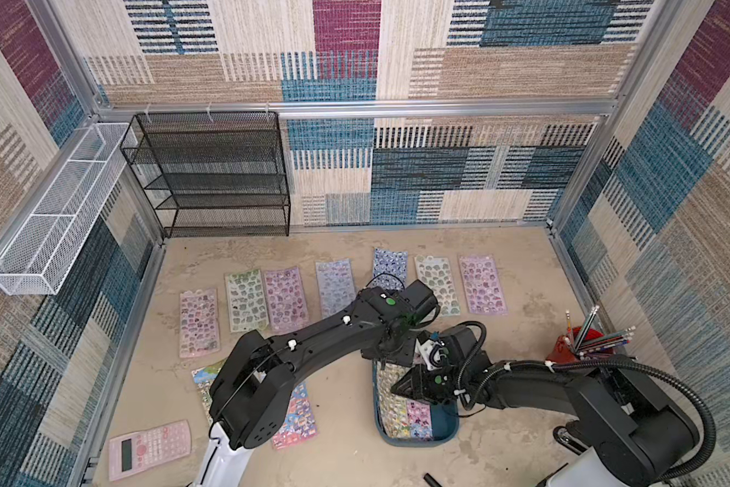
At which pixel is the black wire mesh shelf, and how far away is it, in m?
(202, 173), 1.120 m
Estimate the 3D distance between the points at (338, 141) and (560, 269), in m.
0.69
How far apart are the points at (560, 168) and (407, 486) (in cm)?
89.1
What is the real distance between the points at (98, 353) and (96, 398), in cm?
10.3
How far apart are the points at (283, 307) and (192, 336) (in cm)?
23.0
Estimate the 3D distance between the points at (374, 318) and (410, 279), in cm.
51.9
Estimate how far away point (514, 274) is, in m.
1.12
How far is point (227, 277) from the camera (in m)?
1.11
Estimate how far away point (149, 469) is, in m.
0.81
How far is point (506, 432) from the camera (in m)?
0.86
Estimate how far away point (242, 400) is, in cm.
52.4
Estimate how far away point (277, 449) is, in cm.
84.0
